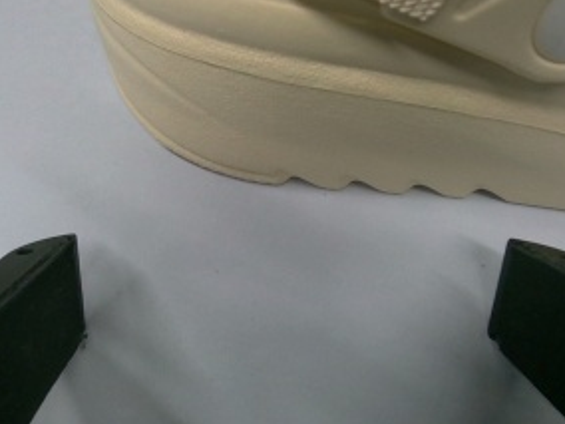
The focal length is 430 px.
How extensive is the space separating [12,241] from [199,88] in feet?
0.172

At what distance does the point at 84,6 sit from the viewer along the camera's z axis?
138mm

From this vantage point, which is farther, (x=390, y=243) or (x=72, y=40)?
(x=72, y=40)

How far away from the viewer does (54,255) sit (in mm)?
69

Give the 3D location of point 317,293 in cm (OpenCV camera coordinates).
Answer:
(0.7, 1.7, 9.0)

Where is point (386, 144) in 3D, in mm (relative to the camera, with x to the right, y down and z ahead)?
(21, -14, 90)

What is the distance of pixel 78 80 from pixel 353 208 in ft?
0.273

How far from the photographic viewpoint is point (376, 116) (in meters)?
0.094

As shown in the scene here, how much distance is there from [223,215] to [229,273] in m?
0.014

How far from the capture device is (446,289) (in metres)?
0.093

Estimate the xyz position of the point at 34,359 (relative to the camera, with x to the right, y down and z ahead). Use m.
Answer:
(-0.039, 0.023, 0.064)

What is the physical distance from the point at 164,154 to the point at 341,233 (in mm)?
46

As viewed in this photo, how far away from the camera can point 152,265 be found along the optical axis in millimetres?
89

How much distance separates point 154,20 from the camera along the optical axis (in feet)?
0.269

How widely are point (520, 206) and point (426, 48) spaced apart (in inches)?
2.10

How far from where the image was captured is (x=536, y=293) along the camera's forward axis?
79 millimetres

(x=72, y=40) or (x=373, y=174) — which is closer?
(x=373, y=174)

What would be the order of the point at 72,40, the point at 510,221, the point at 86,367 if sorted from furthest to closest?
the point at 72,40 → the point at 510,221 → the point at 86,367

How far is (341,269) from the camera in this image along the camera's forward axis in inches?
3.65

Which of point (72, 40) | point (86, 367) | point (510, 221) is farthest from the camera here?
point (72, 40)

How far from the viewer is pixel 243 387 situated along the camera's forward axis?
0.080m
